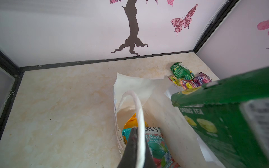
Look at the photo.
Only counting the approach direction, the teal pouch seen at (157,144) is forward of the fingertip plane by 3 inches.
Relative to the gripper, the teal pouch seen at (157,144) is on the right.
